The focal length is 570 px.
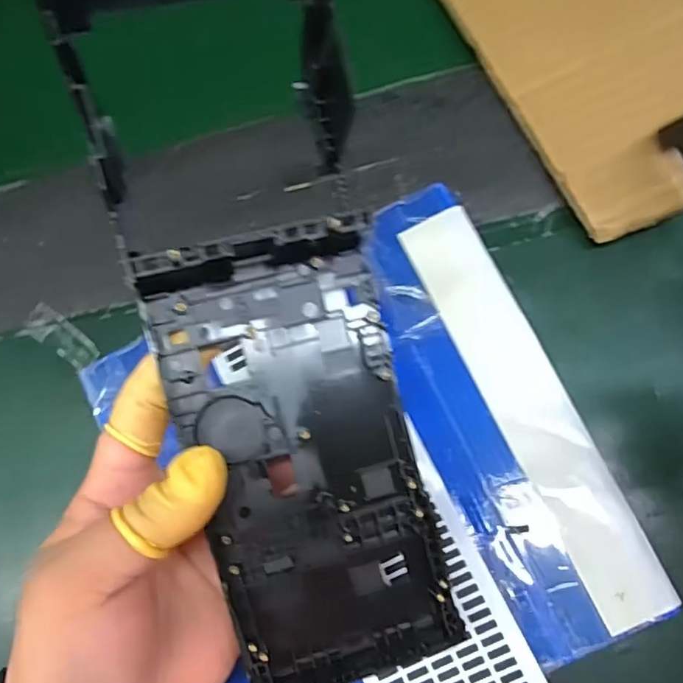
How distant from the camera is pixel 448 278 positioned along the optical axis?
259 mm

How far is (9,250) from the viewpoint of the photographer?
0.985 feet

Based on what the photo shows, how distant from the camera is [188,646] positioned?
6.60 inches

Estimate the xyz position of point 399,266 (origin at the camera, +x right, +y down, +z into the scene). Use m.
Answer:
(0.026, -0.031, 0.266)

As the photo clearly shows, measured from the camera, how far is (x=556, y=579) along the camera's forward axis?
8.45 inches

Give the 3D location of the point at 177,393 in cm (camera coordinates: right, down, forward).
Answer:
(-5.2, 1.8, 18.0)

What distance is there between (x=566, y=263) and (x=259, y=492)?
0.576ft

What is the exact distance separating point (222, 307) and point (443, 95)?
173 millimetres

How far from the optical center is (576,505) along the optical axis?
0.738 ft

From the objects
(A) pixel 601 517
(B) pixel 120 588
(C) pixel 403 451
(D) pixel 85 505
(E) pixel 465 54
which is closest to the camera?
(B) pixel 120 588

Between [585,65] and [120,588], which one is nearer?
[120,588]

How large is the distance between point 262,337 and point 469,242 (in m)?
0.120

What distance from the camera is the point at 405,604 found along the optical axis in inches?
7.24

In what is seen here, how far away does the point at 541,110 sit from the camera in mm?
285

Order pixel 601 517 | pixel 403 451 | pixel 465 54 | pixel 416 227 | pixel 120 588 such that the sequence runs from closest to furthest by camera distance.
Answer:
pixel 120 588, pixel 403 451, pixel 601 517, pixel 416 227, pixel 465 54

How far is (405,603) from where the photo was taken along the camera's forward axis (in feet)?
0.603

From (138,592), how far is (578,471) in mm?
176

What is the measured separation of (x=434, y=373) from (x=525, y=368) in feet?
0.128

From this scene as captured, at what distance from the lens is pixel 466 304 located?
25.6 centimetres

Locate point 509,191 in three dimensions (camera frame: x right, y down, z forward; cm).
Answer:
(7.6, -6.4, 27.9)

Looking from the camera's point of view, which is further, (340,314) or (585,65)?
(585,65)

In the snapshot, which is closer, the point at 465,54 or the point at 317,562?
the point at 317,562

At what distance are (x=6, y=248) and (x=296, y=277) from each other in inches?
7.50
